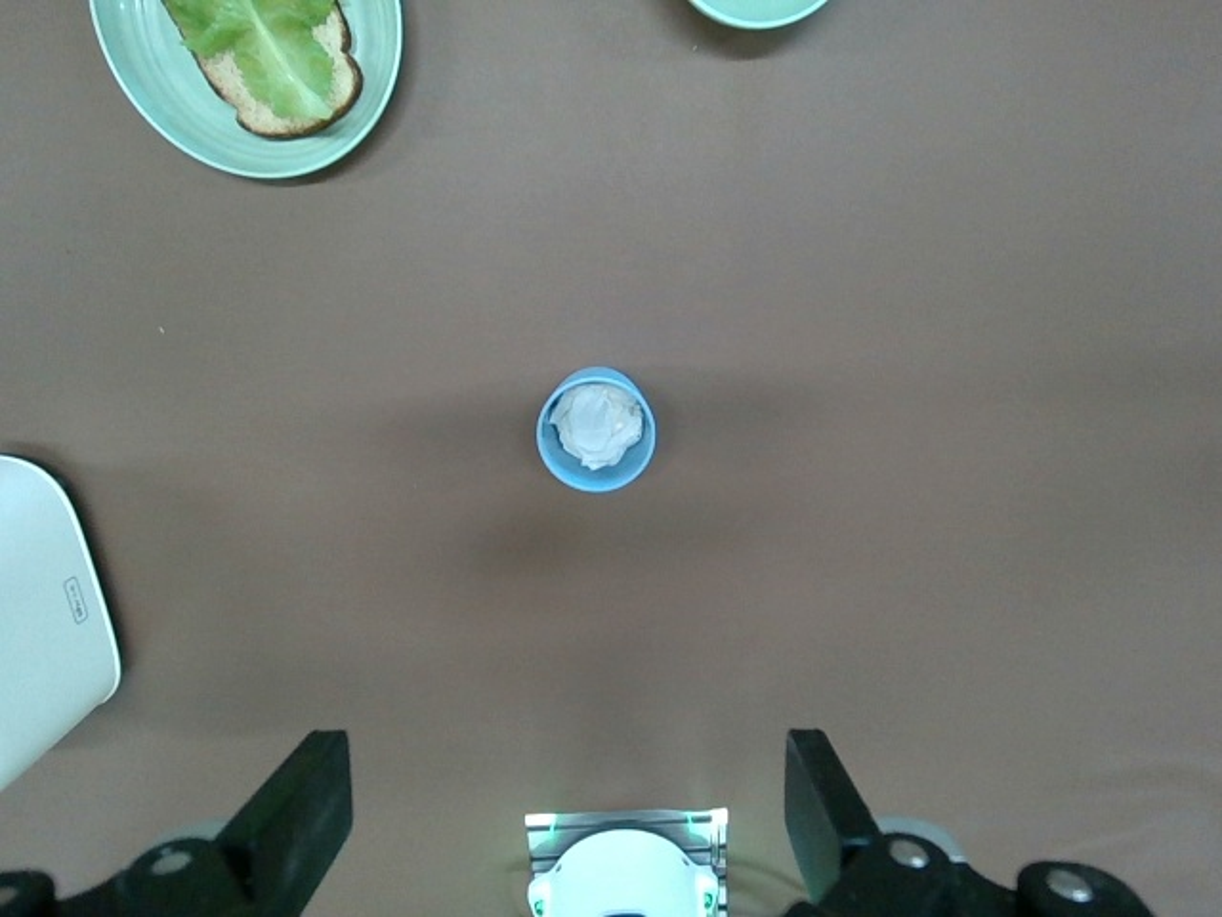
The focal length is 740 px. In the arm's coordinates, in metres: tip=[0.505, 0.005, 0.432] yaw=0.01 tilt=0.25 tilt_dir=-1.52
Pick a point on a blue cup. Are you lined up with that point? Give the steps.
Blue cup: at (566, 467)
Going straight down, the gripper lands at: (595, 366)
Error right in the image ≈ -0.022 m
Error up in the image ≈ -0.059 m
Image right, in the arm's axes = (cos(yaw), sin(yaw)) = (cos(0.01), sin(0.01)) = (1.000, 0.010)
Image up, in the arm's axes = (-sin(yaw), cos(yaw)) = (-0.010, 1.000)
Move = error right × image right + error up × image up = -0.022 × (1.000, 0.010) + (-0.059) × (-0.010, 1.000) = (-0.021, -0.059) m
Goal = tip + move = (0.505, 0.005) + (-0.021, -0.059) = (0.484, -0.054) m
Length of the move = √((-0.021)² + (-0.059)²) = 0.063 m
Lined up (within 0.02 m)? 0.063 ≥ 0.02, so no
